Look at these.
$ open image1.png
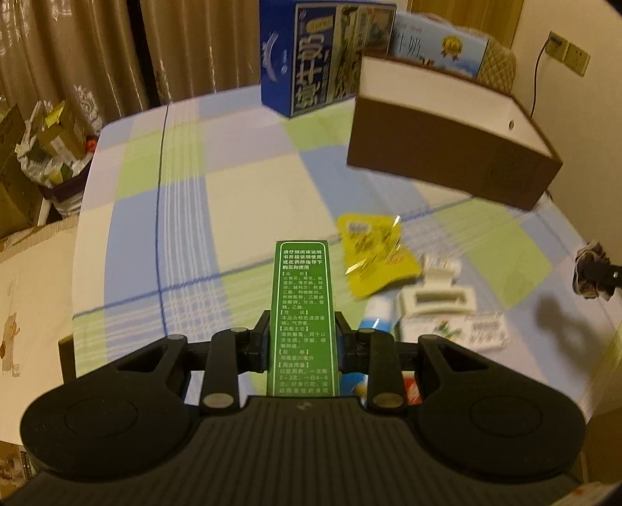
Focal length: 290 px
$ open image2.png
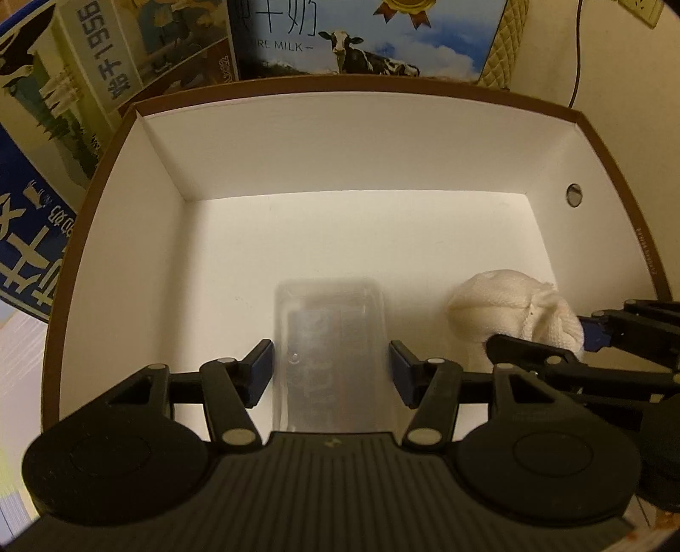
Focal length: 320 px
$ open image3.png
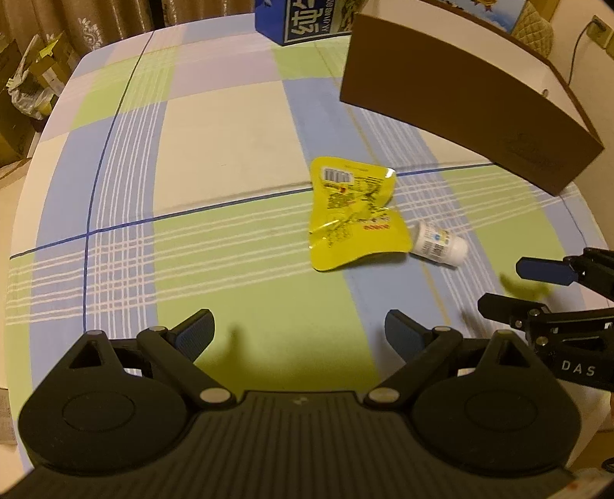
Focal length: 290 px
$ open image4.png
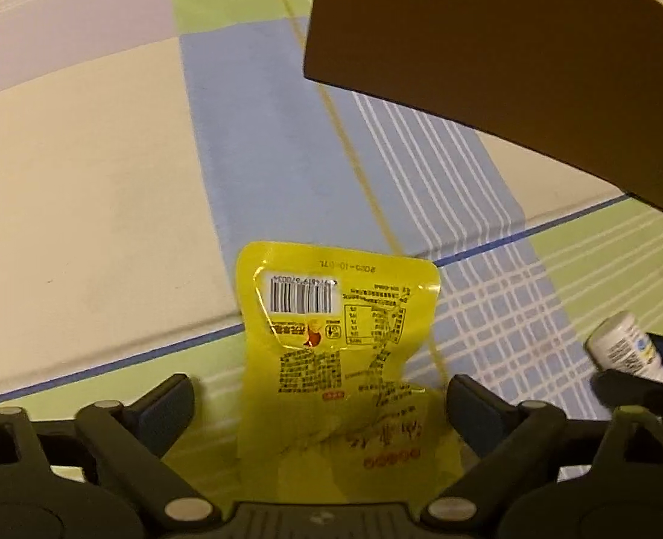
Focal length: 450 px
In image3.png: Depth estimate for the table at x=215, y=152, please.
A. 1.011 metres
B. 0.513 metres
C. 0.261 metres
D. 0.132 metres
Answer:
C.
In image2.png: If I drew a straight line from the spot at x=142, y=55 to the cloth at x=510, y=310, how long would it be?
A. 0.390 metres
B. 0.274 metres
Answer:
B.
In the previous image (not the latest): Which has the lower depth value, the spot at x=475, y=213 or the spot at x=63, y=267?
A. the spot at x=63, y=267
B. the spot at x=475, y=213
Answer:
A.
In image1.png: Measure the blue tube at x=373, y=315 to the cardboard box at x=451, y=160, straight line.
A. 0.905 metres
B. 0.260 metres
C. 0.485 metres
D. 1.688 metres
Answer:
B.
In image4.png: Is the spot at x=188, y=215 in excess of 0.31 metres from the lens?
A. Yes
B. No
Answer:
B.
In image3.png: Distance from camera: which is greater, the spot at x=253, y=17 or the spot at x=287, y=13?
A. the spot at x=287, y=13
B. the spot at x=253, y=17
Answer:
B.
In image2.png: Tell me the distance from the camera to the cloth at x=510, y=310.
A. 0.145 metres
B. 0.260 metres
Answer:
A.
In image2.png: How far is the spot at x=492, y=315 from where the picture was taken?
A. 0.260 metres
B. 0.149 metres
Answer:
B.
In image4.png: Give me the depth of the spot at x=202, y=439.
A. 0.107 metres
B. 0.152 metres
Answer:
B.
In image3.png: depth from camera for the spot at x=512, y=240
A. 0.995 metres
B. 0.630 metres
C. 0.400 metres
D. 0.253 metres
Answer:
D.
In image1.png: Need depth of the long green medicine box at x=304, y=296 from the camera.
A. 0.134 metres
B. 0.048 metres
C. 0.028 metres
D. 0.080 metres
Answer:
A.
